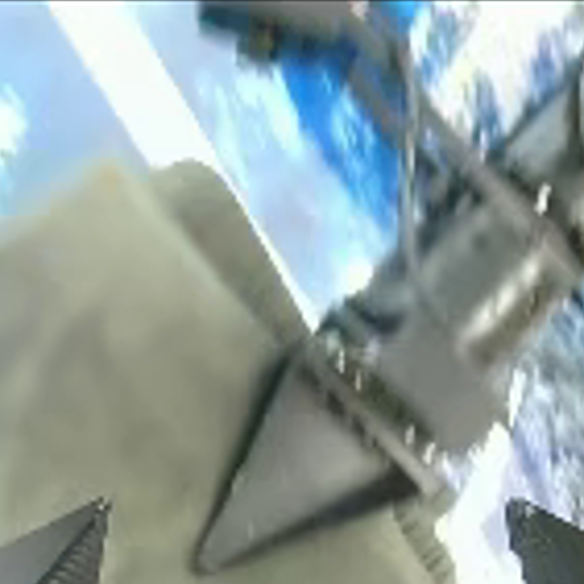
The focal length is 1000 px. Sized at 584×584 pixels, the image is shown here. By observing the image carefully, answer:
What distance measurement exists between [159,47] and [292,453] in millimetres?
234

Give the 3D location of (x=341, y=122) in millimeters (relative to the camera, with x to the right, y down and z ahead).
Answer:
(25, -84, 502)

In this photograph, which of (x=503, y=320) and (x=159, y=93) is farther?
(x=159, y=93)

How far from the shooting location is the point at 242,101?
47.1 cm

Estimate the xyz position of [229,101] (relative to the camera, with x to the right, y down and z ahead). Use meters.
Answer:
(-0.029, -0.088, 0.466)

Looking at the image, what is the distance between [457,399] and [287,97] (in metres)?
0.25

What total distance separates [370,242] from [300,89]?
0.08 m

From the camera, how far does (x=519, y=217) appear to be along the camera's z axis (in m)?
0.28

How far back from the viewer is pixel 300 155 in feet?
1.57

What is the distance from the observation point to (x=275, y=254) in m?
0.45

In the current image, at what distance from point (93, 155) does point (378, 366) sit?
190 millimetres

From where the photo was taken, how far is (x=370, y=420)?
0.28 meters

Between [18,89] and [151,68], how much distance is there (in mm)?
65

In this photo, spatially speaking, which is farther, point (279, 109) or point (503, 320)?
point (279, 109)

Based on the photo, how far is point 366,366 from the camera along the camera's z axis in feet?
0.93

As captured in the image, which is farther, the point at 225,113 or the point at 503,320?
the point at 225,113

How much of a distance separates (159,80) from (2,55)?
0.07m

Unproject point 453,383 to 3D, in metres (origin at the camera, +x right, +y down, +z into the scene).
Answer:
(0.045, 0.025, 0.275)

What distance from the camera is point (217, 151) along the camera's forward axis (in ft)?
1.49

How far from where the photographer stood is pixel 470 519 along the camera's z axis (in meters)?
0.45

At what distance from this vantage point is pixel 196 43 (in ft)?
1.54
